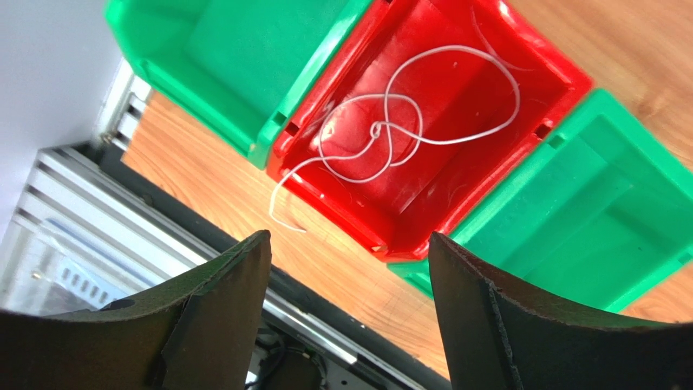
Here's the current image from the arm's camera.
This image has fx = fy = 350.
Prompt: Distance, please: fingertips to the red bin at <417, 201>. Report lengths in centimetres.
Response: approximately 15.1 centimetres

